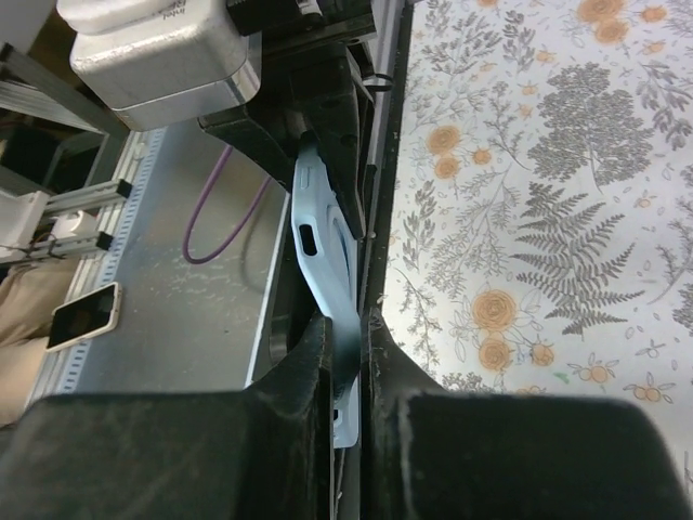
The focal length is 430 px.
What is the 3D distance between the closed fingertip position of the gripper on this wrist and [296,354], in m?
0.051

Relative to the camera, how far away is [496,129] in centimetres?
46.6

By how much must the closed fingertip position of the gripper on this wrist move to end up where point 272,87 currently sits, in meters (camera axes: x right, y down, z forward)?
(-0.029, -0.090, 0.019)

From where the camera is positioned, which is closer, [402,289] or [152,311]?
[402,289]

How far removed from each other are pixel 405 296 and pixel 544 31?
1.145 feet

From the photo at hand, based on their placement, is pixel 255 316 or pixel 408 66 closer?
pixel 255 316

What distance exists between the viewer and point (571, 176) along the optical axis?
0.407m

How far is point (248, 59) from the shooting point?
108 millimetres

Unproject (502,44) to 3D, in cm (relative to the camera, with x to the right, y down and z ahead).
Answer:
(18.4, -26.5, 50.7)

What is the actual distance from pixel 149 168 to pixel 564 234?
70.9 cm

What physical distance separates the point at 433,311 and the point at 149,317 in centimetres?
42.4

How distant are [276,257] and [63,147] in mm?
2551

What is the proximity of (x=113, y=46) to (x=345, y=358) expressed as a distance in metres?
0.104

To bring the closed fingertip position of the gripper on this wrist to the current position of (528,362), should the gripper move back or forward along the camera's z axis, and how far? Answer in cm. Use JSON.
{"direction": "forward", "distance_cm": 21.3}

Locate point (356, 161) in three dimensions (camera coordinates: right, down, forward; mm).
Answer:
(3, -49, 204)

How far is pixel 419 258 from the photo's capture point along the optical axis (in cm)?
44.9

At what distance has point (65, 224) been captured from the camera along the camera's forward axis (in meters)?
0.830

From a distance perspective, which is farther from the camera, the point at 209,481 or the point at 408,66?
the point at 408,66

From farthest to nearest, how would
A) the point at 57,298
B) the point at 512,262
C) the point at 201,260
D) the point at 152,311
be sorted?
1. the point at 57,298
2. the point at 152,311
3. the point at 201,260
4. the point at 512,262

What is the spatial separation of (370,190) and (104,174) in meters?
2.100

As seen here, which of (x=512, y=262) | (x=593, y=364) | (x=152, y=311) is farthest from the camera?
(x=152, y=311)

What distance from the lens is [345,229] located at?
225 mm

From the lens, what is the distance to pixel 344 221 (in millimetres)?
227

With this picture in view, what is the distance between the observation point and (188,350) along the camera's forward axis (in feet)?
1.813

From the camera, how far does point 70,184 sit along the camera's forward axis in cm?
230.2

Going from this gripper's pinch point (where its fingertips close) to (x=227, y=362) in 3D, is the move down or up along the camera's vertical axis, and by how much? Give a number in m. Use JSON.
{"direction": "down", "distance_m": 0.099}

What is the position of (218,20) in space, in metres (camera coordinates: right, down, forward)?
(-0.031, -0.057, 0.097)
